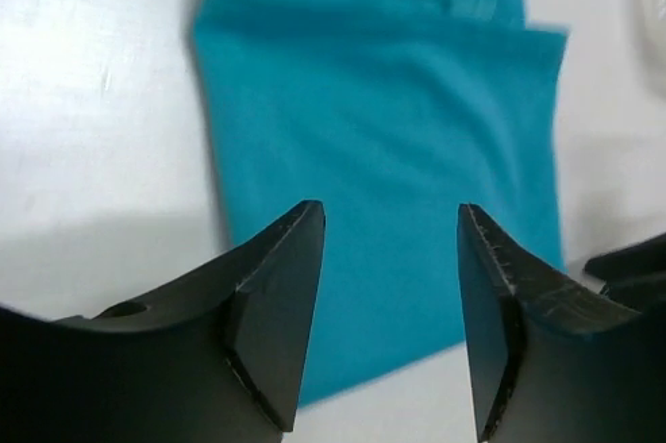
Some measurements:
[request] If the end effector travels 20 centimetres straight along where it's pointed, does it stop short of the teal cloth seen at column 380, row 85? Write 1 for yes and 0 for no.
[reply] 0
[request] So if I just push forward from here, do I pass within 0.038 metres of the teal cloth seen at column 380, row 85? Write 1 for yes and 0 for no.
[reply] 0
